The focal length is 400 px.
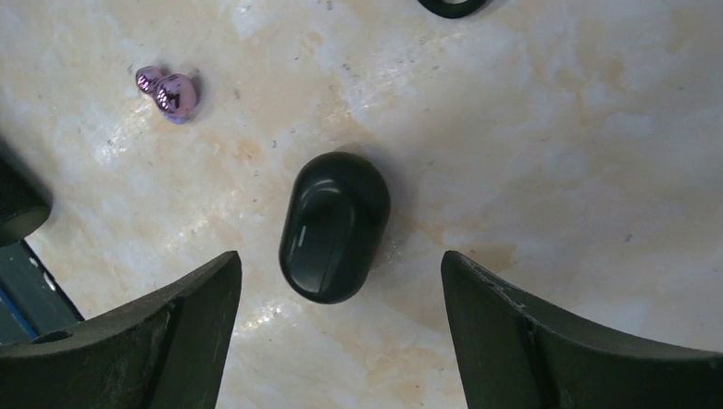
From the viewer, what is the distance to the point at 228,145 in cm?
18.3

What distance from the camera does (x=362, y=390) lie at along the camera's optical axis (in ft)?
0.680

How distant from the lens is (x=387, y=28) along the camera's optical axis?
5.56 inches

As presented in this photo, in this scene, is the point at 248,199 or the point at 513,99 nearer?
the point at 513,99

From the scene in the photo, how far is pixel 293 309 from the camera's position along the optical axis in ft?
0.672

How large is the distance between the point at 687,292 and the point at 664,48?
8.1 cm

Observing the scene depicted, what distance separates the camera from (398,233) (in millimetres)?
168

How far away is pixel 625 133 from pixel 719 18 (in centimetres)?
3.6

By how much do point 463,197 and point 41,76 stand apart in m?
0.231

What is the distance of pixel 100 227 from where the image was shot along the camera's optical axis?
23.8 centimetres

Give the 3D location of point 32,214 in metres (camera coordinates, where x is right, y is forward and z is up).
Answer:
(-0.200, 0.236, -0.006)

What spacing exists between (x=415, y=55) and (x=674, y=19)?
2.93 inches

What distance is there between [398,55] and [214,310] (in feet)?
0.343

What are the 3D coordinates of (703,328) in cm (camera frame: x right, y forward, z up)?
(11.7, 13.9, -4.3)

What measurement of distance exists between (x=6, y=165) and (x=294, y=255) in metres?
0.216

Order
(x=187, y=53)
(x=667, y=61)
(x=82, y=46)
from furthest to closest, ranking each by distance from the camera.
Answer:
(x=82, y=46) → (x=187, y=53) → (x=667, y=61)

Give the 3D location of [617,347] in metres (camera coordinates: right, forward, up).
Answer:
(0.042, 0.066, -0.024)

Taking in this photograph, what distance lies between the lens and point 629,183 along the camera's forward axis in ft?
0.432

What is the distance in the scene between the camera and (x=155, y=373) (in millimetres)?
79

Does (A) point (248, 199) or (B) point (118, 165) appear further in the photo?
(B) point (118, 165)

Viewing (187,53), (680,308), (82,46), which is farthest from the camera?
(82,46)

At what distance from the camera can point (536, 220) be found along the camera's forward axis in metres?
0.146

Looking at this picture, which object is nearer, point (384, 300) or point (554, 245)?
point (554, 245)
